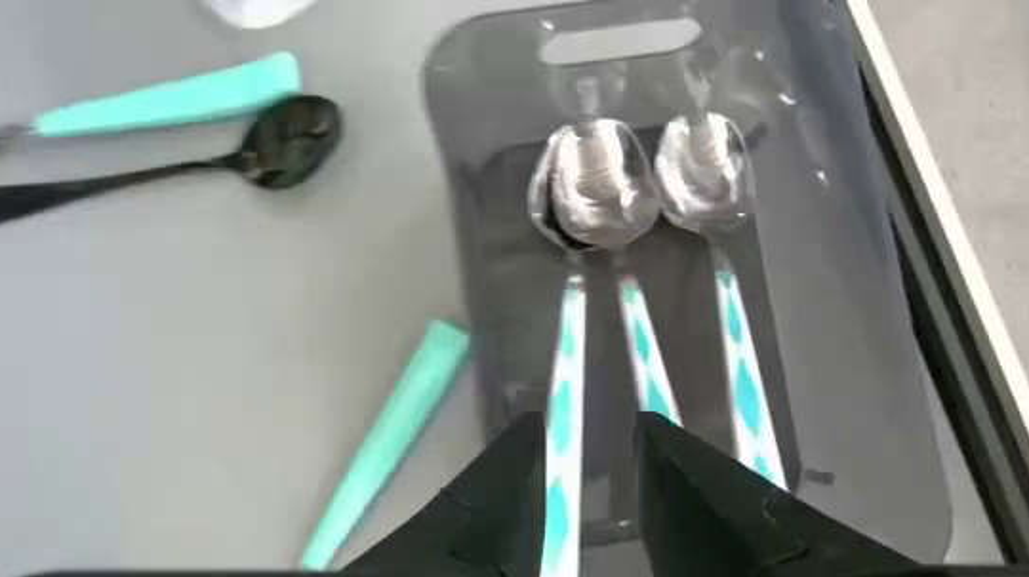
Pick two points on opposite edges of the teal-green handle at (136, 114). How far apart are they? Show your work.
Real span ≈ 10.8 cm
Edge pixels: (49, 136), (298, 74)
Span in pixels = √((298 - 49)² + (136 - 74)²) = 257 px
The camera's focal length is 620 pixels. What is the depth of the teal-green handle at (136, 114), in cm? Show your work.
Distance from the camera = focal length × real span / span in pixels = 620 × 10.8 / 257 = 26.1 cm
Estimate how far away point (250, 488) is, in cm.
25.6
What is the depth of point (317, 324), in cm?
26.5
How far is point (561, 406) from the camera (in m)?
0.202
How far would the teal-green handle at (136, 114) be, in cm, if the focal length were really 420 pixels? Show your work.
Distance from the camera = focal length × real span / span in pixels = 420 × 10.8 / 257 = 17.6 cm
